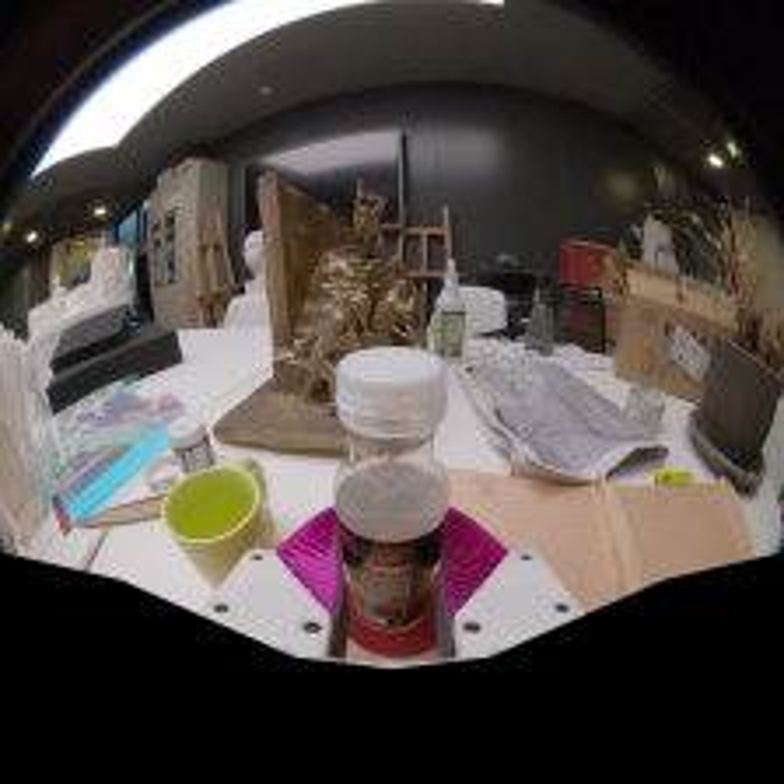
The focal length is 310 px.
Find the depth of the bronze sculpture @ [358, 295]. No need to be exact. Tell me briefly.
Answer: Around 38 cm.
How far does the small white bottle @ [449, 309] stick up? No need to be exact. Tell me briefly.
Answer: I'd say 20 cm.
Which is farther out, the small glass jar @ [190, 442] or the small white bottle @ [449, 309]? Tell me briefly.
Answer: The more distant is the small white bottle.
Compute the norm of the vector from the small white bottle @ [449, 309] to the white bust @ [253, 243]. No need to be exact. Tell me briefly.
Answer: They're about 216 cm apart.
